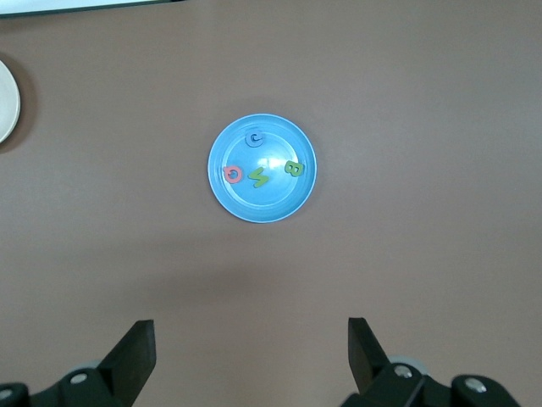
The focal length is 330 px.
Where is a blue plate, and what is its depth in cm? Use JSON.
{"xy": [262, 157], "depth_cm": 61.7}
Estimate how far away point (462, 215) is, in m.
0.627
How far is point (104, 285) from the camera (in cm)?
62.7
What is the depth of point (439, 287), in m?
0.632
